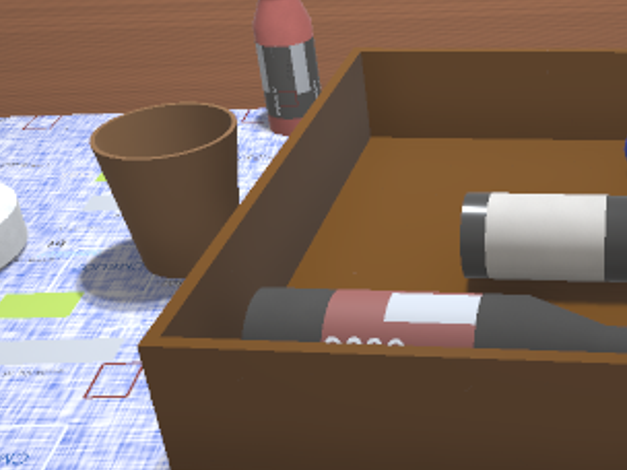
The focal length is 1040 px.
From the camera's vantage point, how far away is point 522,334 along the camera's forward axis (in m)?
0.49

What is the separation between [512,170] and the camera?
766 millimetres

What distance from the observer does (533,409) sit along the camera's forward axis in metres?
0.45

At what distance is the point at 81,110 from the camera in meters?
1.26

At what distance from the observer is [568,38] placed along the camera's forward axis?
111.4 cm

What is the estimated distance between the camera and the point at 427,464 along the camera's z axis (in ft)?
1.58

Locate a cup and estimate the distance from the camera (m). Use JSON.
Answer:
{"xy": [172, 186], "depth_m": 0.652}

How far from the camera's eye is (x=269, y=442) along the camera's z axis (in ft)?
1.65

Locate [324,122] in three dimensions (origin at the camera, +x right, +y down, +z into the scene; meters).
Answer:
(0.009, -0.077, 0.731)

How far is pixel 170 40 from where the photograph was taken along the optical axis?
1199 millimetres
